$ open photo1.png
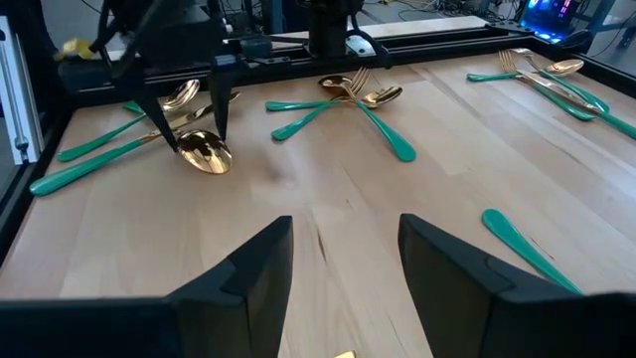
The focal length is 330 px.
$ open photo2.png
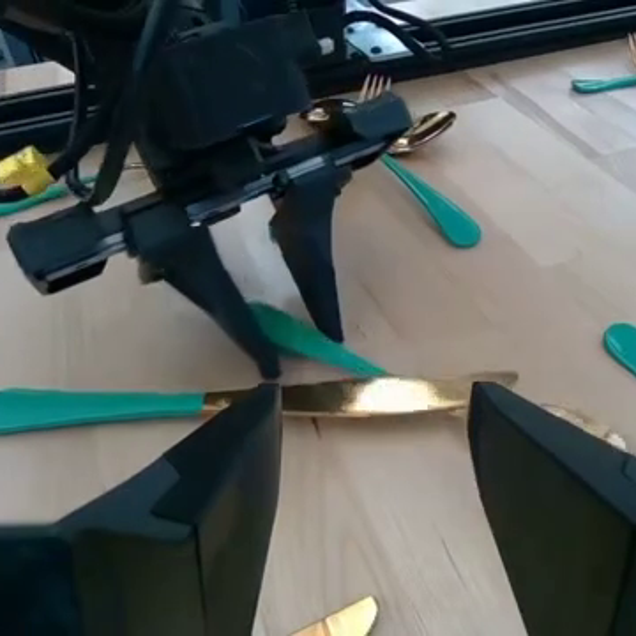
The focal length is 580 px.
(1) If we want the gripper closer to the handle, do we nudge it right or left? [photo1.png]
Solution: left
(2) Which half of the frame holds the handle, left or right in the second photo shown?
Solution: left
